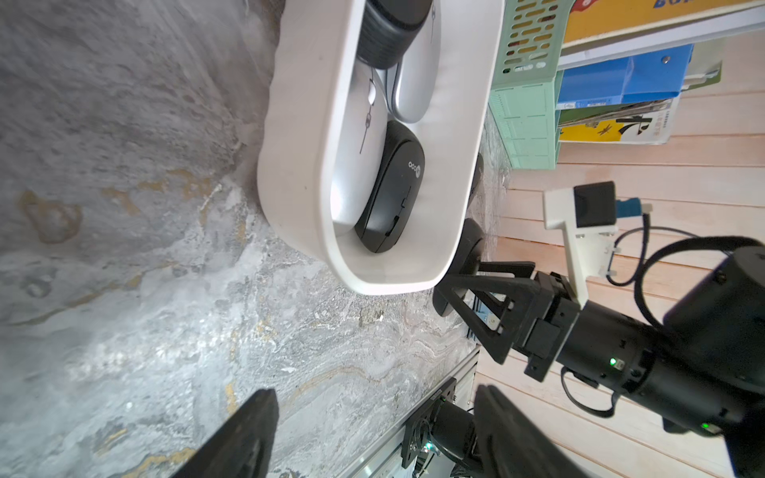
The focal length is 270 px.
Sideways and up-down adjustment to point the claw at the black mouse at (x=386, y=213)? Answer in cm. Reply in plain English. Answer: Approximately 0.8 cm right and 1.8 cm up.
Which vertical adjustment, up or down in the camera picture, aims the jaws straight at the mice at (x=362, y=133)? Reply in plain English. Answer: Up.
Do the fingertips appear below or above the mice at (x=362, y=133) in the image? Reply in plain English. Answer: In the image, the fingertips are below the mice at (x=362, y=133).
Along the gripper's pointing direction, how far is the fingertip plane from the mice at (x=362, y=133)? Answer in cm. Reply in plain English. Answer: 10.7 cm ahead.
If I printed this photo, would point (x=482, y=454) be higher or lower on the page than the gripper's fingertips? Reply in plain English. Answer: Point (x=482, y=454) is lower in the photo.
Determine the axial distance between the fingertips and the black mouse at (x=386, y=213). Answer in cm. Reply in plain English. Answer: Approx. 12.3 cm.
